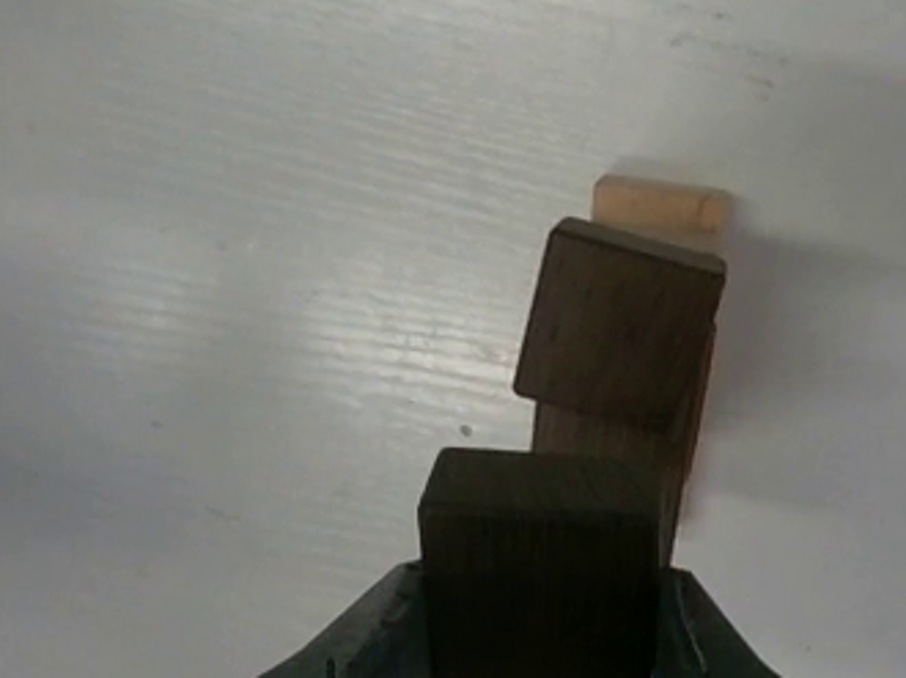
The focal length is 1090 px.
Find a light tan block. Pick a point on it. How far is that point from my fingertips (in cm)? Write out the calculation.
Where the fingertips would meet: pixel (543, 592), depth ≈ 14.9 cm
Light tan block: pixel (663, 209), depth ≈ 24.5 cm
Ahead = object depth - fingertip depth = 24.5 - 14.9 = 9.6 cm
Right of the fingertips ≈ 2.4 cm
Down from the fingertips ≈ -7.5 cm
Straight-line distance = √(ahead² + right² + down²) = √(9.6² + 2.4² + (-7.5)²) = 12.4 cm
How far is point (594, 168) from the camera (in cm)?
25.8
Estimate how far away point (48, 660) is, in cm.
33.2
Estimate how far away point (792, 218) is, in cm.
25.6
